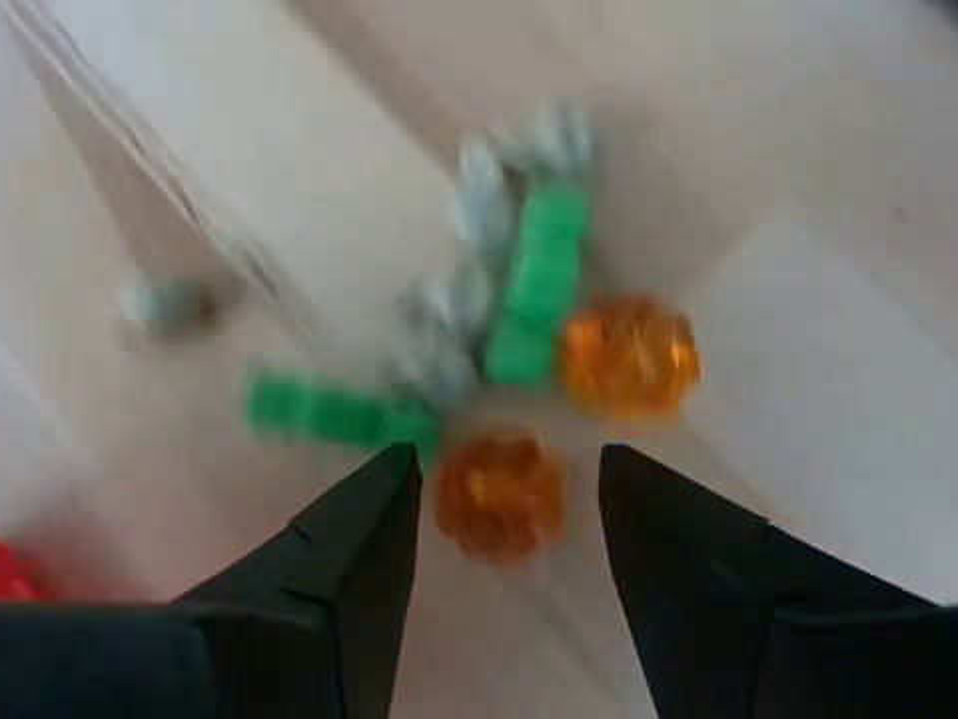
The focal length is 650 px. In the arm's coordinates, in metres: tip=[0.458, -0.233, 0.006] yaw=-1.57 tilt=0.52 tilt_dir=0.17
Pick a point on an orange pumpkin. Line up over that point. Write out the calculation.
Orange pumpkin: pixel (501, 486)
Spot straight below the gripper: (519, 477)
Gap right in the image ≈ -0.003 m
Gap up in the image ≈ -0.001 m
Image right, in the arm's axes = (cos(yaw), sin(yaw)) = (cos(-1.57), sin(-1.57)) = (0.001, -1.000)
Image up, in the arm's axes = (-sin(yaw), cos(yaw)) = (1.000, 0.001)
Move = gap right × image right + gap up × image up = -0.003 × (0.001, -1.000) + (-0.001) × (1.000, 0.001) = (-0.001, 0.003) m
Target = tip + move = (0.458, -0.233) + (-0.001, 0.003) = (0.457, -0.230) m
Distance to move = √((-0.001)² + 0.003²) = 0.003 m
Lined up before the move (within 0.02 m)? 0.003 < 0.02, so yes
